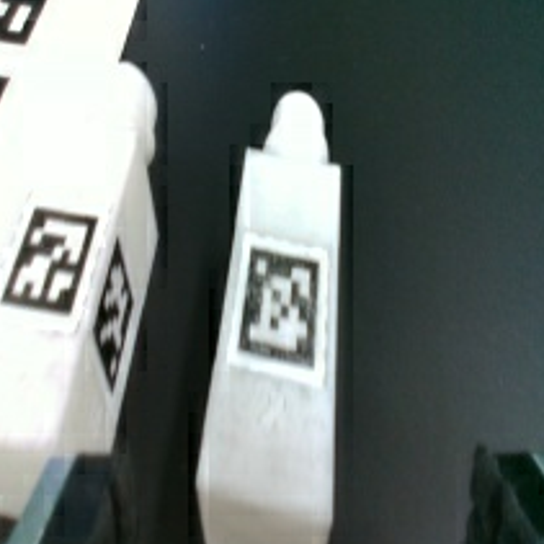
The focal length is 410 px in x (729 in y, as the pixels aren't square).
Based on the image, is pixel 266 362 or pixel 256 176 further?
pixel 256 176

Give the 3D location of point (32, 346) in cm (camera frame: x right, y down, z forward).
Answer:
(-5.9, 1.0, 10.2)

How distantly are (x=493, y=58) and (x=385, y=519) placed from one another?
148 mm

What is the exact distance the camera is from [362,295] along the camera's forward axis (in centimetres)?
14.6

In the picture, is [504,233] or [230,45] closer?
[504,233]

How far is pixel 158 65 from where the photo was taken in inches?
7.49

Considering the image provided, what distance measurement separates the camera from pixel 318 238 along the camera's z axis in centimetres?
11.7

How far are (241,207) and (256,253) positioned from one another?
0.038 feet

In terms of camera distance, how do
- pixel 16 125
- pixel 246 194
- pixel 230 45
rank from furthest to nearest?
pixel 230 45 → pixel 16 125 → pixel 246 194

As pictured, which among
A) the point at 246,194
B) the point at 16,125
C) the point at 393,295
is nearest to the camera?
the point at 246,194

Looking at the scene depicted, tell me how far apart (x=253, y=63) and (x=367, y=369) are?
0.335ft

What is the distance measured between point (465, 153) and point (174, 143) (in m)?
0.124

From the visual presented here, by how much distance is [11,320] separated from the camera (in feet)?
0.343

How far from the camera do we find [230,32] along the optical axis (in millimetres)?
201

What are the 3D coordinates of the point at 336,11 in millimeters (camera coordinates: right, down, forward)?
(33, -76, 210)

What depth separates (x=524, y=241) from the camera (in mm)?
157

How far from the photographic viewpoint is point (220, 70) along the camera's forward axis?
7.49 inches

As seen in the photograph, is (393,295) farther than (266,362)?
Yes

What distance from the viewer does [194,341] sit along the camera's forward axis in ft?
0.453

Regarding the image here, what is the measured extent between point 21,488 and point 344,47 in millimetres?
165

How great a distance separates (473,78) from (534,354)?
0.086m

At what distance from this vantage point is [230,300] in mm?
108

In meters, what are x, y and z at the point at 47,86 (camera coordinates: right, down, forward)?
(-0.099, -0.046, 0.181)
